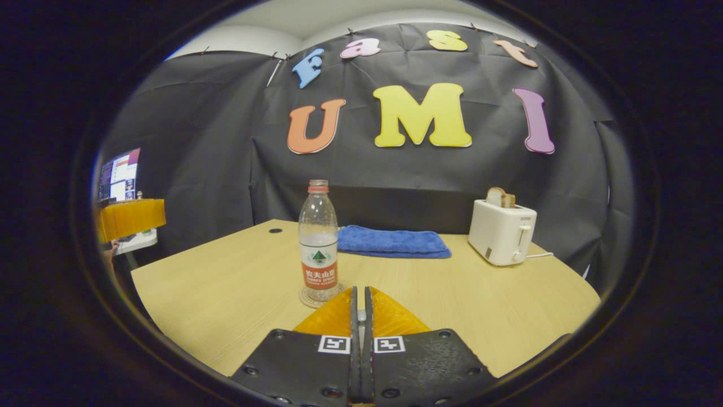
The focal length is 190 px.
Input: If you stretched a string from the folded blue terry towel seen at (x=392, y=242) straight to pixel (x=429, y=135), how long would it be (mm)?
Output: approx 440 mm
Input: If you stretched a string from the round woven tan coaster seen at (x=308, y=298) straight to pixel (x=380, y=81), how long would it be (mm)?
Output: approx 895 mm
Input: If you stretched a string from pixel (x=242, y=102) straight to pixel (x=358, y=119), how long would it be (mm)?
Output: approx 794 mm
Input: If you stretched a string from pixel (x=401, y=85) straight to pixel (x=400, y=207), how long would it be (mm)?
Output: approx 580 mm
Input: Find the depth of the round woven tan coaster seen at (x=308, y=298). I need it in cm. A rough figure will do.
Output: Maybe 28 cm.
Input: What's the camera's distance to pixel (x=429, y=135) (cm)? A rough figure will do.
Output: It's 58 cm away.
